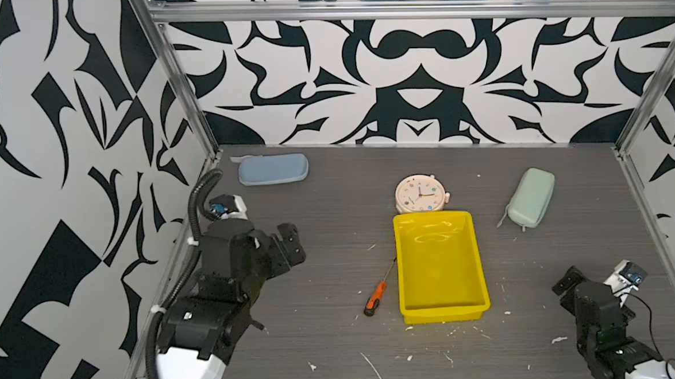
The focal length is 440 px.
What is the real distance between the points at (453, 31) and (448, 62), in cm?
8.1
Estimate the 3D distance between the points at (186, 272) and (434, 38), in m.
0.759
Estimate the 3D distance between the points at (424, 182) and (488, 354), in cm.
44.2
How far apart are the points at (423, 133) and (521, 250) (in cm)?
44.0
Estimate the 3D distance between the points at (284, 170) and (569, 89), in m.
0.780
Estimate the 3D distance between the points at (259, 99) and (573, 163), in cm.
88.7
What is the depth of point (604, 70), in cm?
109.6
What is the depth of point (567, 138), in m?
1.272
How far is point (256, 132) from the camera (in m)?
1.248
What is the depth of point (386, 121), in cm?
122.0
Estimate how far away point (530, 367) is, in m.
0.850
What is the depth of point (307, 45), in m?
1.041
